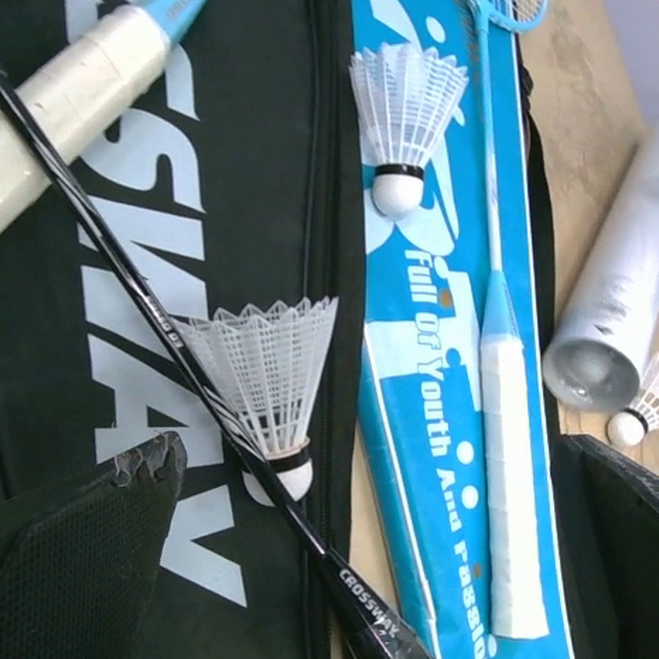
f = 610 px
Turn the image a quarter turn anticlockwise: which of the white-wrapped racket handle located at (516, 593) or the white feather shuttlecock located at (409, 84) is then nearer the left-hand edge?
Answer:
the white feather shuttlecock
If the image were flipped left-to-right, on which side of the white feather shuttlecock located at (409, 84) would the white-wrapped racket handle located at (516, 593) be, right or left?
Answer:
left
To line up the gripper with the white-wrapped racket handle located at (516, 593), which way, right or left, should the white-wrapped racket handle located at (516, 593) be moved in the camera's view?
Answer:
left
